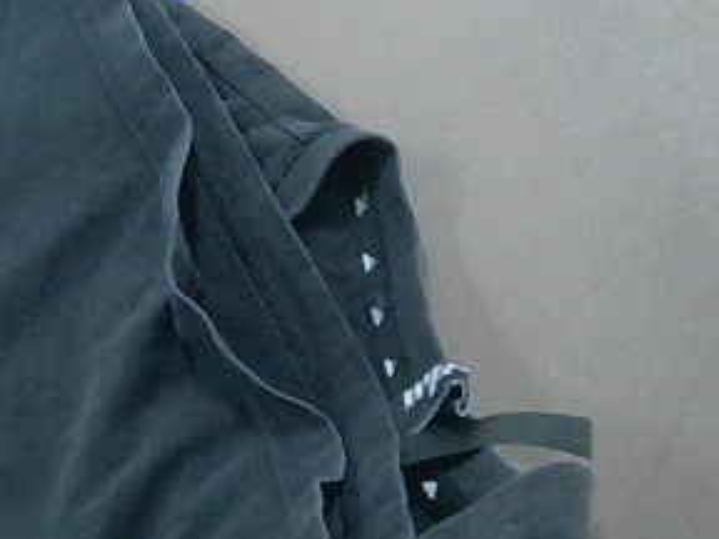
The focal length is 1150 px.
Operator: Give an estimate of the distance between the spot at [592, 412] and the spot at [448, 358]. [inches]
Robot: around 1.8in
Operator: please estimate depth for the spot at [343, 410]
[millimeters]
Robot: around 337mm
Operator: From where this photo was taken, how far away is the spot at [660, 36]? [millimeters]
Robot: around 372mm
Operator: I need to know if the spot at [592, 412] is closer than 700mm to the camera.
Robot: yes
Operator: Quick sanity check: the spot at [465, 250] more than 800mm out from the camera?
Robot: no
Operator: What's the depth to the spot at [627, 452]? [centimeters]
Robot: around 31.8cm
